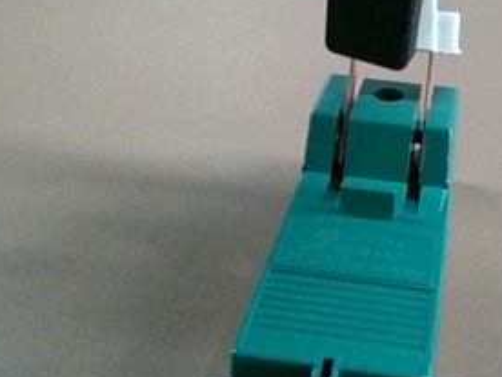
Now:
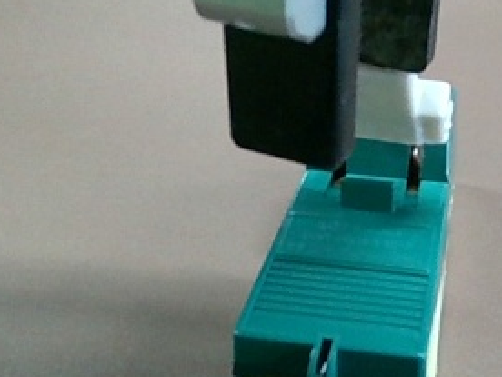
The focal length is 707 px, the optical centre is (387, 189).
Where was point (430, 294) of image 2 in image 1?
[433, 310]
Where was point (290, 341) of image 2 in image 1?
[290, 361]
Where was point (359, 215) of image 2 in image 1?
[359, 223]
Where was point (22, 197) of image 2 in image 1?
[8, 187]
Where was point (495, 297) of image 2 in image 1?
[492, 305]
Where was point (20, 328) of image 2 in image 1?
[5, 330]
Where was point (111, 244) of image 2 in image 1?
[100, 241]
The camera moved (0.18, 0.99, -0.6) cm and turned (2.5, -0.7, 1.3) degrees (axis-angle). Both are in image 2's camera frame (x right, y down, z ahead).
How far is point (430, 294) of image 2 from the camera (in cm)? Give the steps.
In image 1: (433, 310)
Lens distortion: small
Corrected for the turn = (433, 310) rotated by (-2.5, 0.7, -1.3) degrees = (445, 341)
Shift in y = 341 - 294 = 47 px
Pixels from centre = 341 - 189 = 152 px
Depth = (focal length * move down - pixels from centre * move ahead) / shift = (707 * 0.99 - 152 * (-0.6)) / 47 = (699.93 - (-91.2)) / 47 = 791.13 / 47 = 16.8 cm
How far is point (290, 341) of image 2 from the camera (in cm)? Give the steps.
In image 1: (290, 361)
Lens distortion: small
Corrected for the turn = (290, 361) rotated by (-2.5, 0.7, -1.3) degrees = (302, 396)
Shift in y = 396 - 341 = 55 px
Pixels from centre = 396 - 189 = 207 px
Depth = (focal length * move down - pixels from centre * move ahead) / shift = (707 * 0.99 - 207 * (-0.6)) / 55 = (699.93 - (-124.2)) / 55 = 824.13 / 55 = 15.0 cm
